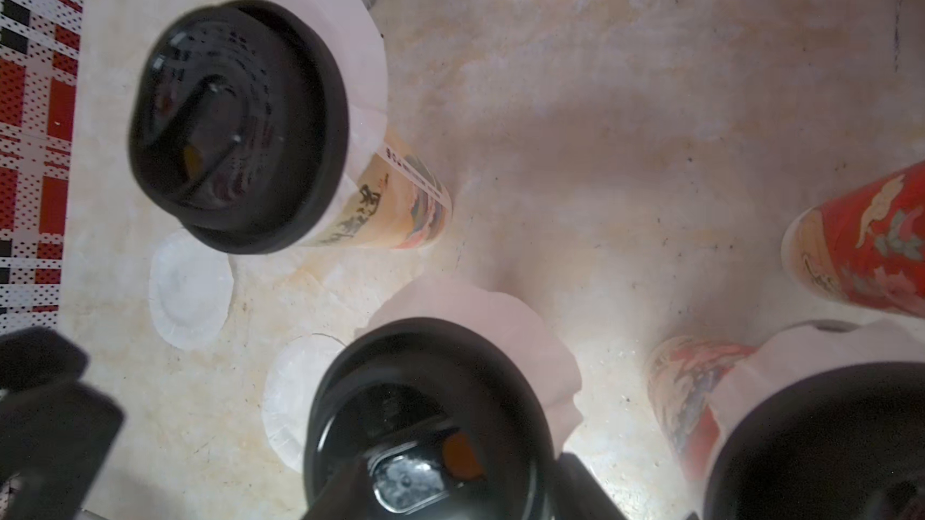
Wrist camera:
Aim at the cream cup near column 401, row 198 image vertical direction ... up
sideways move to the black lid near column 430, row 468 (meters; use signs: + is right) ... -0.009
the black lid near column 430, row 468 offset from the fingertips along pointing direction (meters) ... 0.012
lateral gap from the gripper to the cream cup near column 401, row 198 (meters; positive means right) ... -0.032
